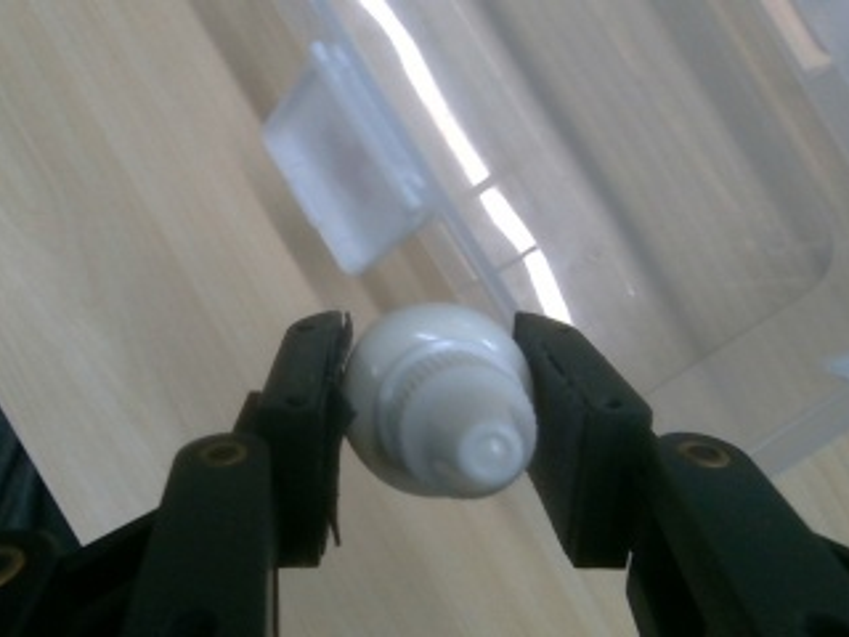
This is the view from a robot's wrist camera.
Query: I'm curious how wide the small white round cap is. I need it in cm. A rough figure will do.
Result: 3 centimeters
